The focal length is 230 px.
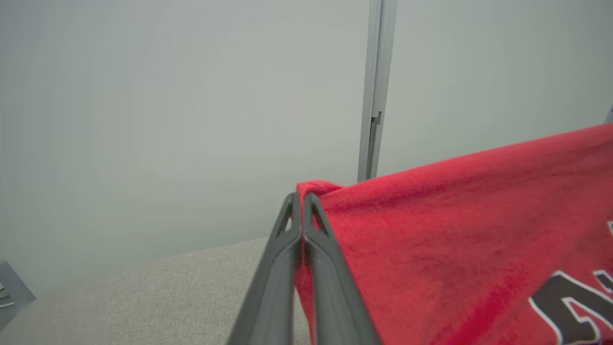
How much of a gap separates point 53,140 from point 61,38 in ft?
0.67

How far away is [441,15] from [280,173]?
1.846 ft

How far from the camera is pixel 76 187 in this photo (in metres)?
0.51

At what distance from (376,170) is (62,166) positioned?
77.4cm

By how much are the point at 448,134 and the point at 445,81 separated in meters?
0.16

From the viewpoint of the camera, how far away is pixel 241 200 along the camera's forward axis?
62.7 cm

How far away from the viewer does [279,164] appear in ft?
2.01

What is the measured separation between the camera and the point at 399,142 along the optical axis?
68.4 centimetres

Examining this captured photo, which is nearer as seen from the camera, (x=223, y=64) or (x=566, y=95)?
(x=223, y=64)

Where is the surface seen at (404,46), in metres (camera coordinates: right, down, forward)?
(0.243, -0.340, 0.574)

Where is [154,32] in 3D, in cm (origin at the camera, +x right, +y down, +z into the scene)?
(-29.3, -29.0, 43.8)

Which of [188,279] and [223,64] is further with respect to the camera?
[223,64]

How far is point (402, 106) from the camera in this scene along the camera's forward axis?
25.12 inches

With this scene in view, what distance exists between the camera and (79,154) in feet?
1.60

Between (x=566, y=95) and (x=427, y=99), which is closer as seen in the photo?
(x=427, y=99)

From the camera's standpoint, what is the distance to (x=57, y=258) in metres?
0.57

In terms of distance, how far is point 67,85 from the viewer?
43.4 cm

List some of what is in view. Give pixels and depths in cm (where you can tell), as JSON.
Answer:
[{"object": "vertical metal strip", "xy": [376, 91], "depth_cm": 60.6}, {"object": "red cloth", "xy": [455, 230]}]
